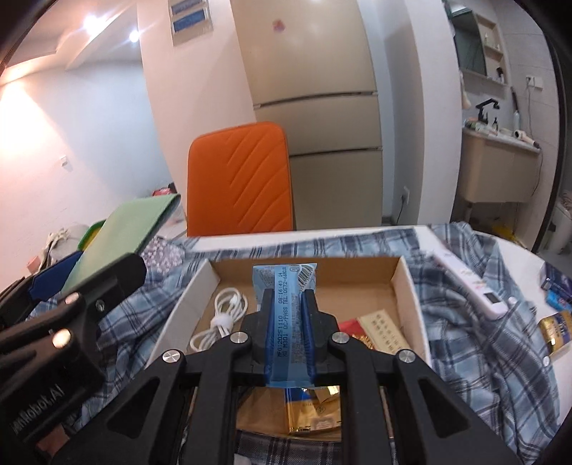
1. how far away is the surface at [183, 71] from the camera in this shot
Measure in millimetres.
1082 millimetres
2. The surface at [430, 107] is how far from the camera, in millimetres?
721 millimetres
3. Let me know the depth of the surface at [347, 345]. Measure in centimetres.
7 centimetres
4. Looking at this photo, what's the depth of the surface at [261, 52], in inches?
25 inches
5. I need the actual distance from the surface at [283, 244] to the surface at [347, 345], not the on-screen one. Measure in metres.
0.28 metres
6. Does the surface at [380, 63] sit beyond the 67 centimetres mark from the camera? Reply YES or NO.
YES
